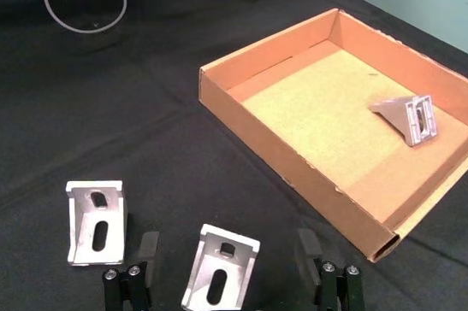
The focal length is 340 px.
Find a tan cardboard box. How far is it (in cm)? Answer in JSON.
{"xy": [289, 166], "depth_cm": 26.0}
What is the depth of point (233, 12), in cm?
44.8
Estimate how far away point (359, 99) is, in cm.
34.5
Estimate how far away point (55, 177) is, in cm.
26.4
